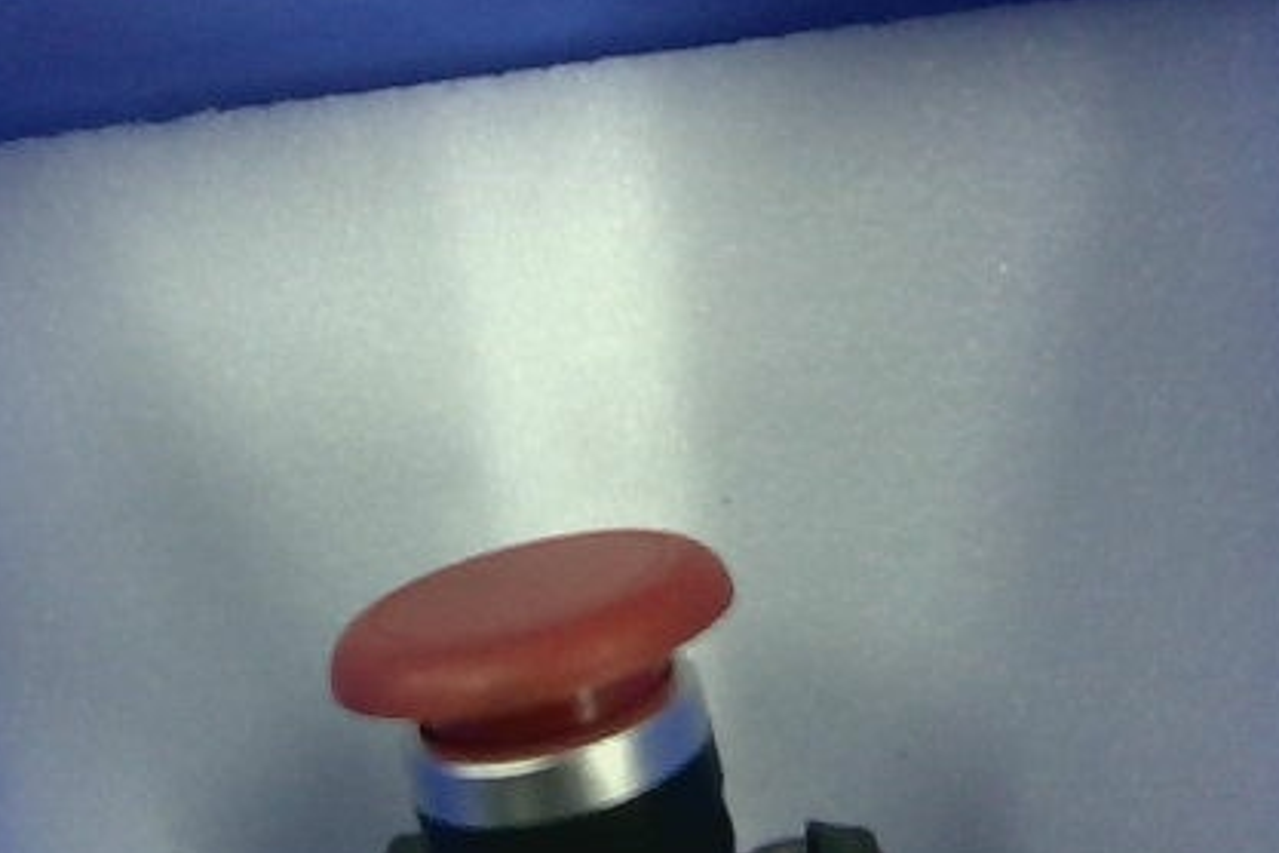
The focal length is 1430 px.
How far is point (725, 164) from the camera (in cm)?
16.8
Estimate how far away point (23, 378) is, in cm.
17.3
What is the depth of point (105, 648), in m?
0.177
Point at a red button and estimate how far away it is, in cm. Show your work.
Position in the image: (532, 648)
Edges: (332, 687), (726, 608)
Size in pixels = sqrt((726 - 332)^2 + (687 - 608)^2) = 402 px
Real size ≈ 4.0 cm
Distance from the camera = focal length * real size / size in pixels = 1430 * 4.0 / 402 = 14.2 cm
